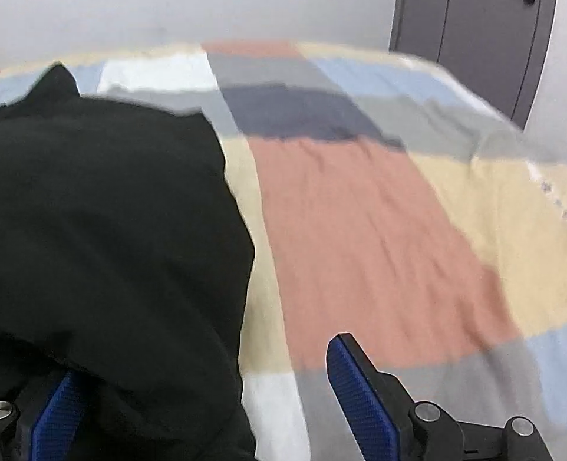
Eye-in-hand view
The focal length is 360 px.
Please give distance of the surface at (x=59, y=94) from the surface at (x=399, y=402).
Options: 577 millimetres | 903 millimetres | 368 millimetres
368 millimetres
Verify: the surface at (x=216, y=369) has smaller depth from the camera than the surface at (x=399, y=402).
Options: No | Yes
No
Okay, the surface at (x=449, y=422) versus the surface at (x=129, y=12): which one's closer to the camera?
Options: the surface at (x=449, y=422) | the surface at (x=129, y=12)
the surface at (x=449, y=422)
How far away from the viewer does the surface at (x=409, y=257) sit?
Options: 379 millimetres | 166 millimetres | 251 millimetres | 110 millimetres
251 millimetres
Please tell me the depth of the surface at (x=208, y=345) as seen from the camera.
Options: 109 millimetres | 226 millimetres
109 millimetres
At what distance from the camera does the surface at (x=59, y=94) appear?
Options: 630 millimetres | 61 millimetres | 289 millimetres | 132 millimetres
289 millimetres
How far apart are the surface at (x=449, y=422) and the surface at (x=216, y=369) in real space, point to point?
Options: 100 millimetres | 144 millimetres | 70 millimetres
70 millimetres
